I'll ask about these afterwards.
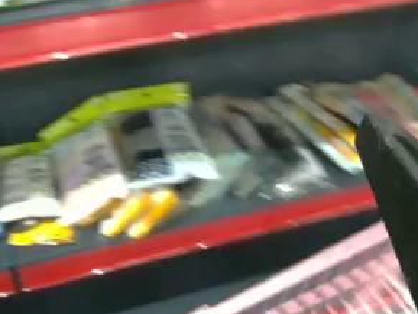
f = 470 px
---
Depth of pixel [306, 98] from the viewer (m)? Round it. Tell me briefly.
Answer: It's roughly 1.00 m from the lens.
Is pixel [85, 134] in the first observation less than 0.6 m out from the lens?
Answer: No.
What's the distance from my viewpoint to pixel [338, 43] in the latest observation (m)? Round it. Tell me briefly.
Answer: I'd say 1.01 m.
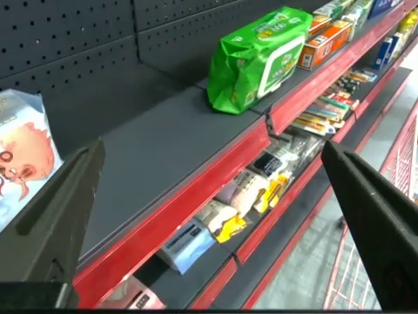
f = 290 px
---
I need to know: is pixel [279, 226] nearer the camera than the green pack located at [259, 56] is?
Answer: No.
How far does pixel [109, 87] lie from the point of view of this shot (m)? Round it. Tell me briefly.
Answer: Estimated at 0.51 m.
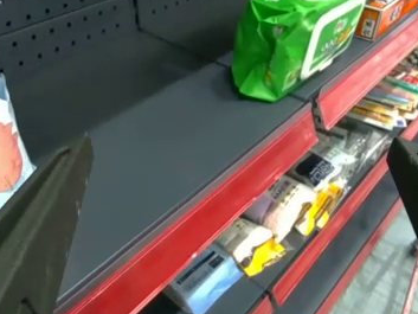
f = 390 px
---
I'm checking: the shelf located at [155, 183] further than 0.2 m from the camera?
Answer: Yes.
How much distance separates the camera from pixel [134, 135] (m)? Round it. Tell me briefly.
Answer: Its depth is about 0.40 m.
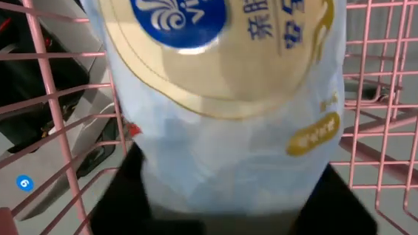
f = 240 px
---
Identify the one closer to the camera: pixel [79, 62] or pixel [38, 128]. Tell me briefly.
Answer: The nearer one is pixel [79, 62].
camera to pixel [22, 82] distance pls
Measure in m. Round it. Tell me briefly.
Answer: Roughly 0.61 m from the viewpoint.
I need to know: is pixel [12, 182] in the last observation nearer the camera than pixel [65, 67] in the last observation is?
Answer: No.
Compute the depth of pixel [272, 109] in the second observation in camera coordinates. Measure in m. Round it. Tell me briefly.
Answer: That's 0.46 m.
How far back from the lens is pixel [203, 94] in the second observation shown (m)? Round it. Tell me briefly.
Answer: About 0.49 m from the camera.
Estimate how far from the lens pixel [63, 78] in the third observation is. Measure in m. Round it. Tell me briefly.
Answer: Somewhere near 0.49 m.
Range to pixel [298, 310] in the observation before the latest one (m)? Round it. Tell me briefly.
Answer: I'd say 1.09 m.
